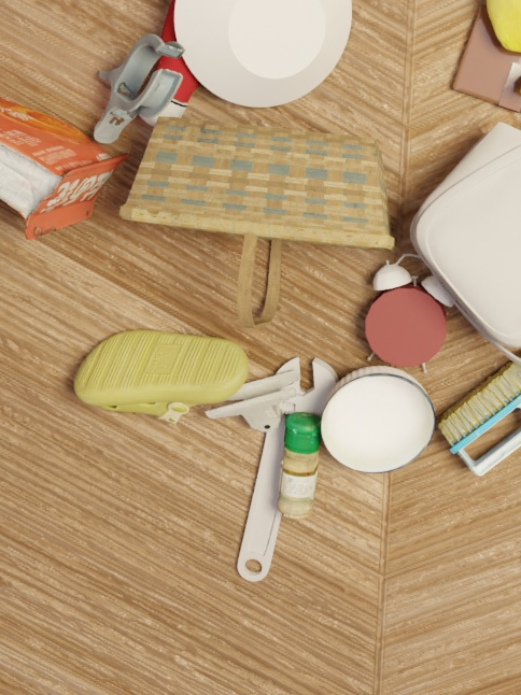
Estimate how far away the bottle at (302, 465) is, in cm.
105.0
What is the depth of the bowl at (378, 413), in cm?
103.3
